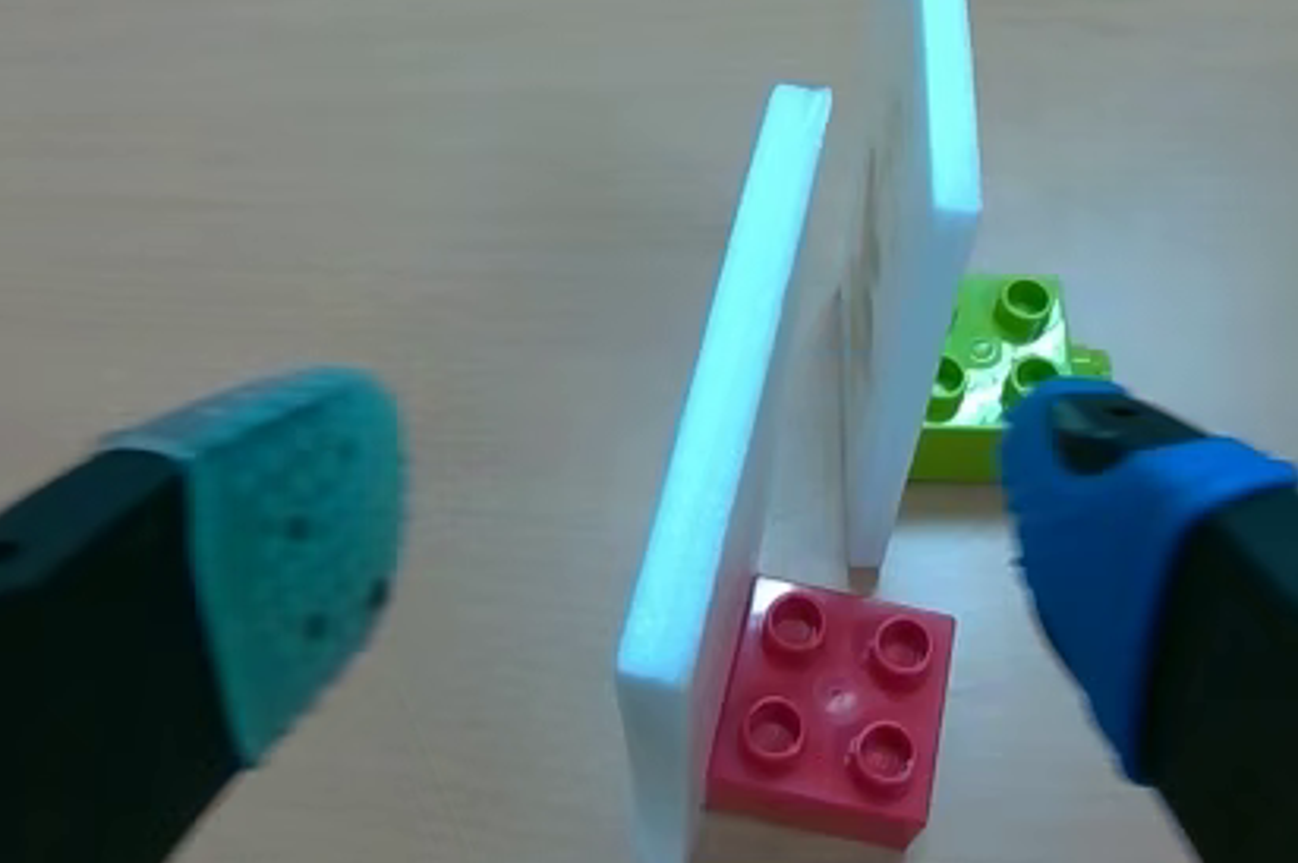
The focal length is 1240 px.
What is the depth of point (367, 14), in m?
0.284
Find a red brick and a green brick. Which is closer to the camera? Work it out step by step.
Red brick: pixel (833, 707), depth ≈ 18.4 cm
Green brick: pixel (990, 379), depth ≈ 21.6 cm
Compare the depths: 18.4 < 21.6
Answer: red brick
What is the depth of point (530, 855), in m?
0.193
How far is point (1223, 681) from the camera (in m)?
0.099
